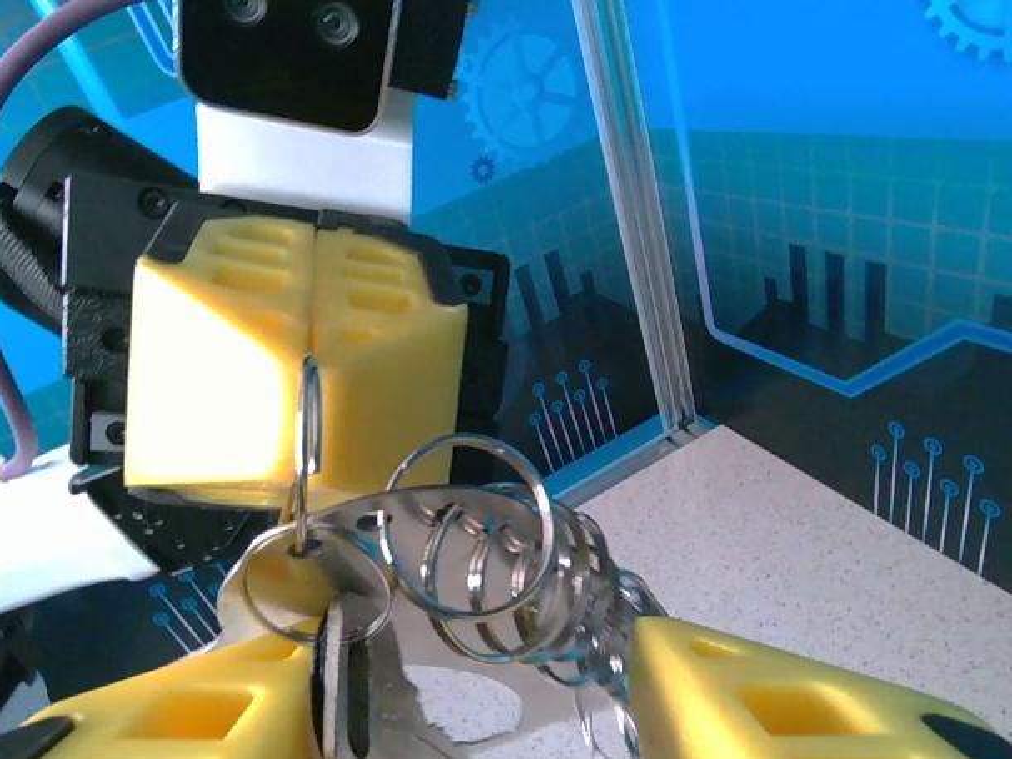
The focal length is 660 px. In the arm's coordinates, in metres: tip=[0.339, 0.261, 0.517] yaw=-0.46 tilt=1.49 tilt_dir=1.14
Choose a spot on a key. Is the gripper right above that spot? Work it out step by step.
Key: at (384, 754)
Going straight down, the gripper lands at: (490, 649)
Error right in the image: about -0.016 m
Error up in the image: about -0.010 m
Image right, in the arm's axes = (cos(yaw), sin(yaw)) = (cos(-0.46), sin(-0.46)) = (0.896, -0.444)
Image up, in the arm's axes = (-sin(yaw), cos(yaw)) = (0.444, 0.896)
Move = error right * image right + error up * image up = -0.016 * (0.896, -0.444) + (-0.010) * (0.444, 0.896) = (-0.019, -0.002) m
Goal = tip + move = (0.339, 0.261) + (-0.019, -0.002) = (0.320, 0.259) m
Length of the move = sqrt((-0.019)^2 + (-0.002)^2) = 0.019 m
Lined up (within 0.02 m)? 0.019 < 0.02, so yes
